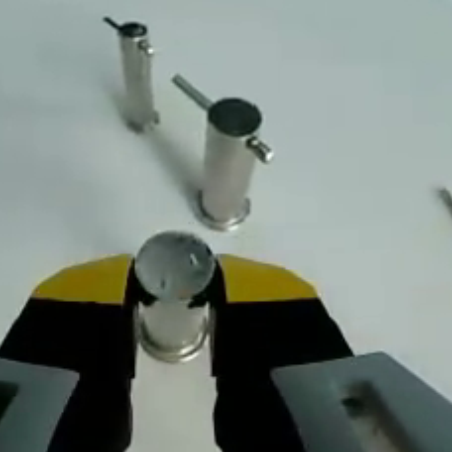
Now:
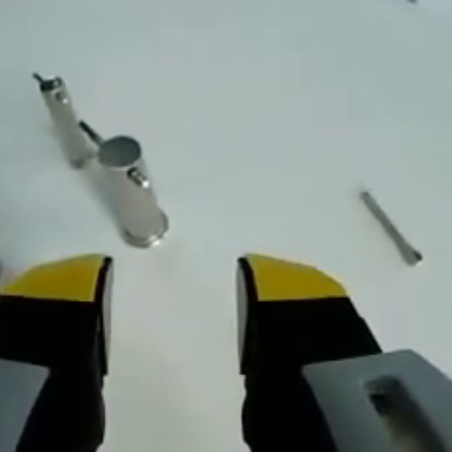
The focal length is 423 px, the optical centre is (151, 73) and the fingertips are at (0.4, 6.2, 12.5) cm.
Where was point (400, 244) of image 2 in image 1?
out of view
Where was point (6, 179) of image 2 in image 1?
[48, 136]
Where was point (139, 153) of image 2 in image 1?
[257, 120]
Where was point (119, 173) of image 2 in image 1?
[233, 142]
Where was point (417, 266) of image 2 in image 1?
out of view
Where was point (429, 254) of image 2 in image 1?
out of view
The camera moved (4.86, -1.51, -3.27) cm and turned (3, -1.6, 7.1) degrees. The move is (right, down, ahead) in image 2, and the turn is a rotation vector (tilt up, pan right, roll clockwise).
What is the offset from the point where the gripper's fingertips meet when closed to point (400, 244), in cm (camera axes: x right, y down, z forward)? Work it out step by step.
Match in image 1: out of view, so can't triangulate
Depth by eye ≈ 17.6 cm
Right of the camera ≈ 12.7 cm
Down from the camera ≈ 8.8 cm
From the fingertips = (right, down, depth) − fingertips = (12.7, 8.8, 17.6) − (0.4, 6.2, 12.5) = (12.3, 2.6, 5.1) cm
Would the fingertips close on that exact spot? no
